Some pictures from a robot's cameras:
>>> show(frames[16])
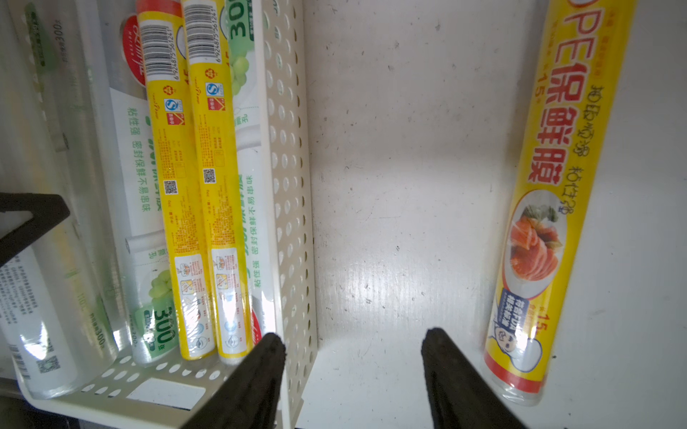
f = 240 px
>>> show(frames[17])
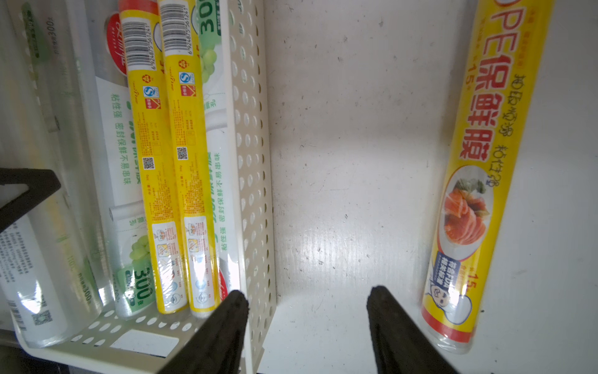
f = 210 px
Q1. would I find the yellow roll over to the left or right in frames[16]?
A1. right

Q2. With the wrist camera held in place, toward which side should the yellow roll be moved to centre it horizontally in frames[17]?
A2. left

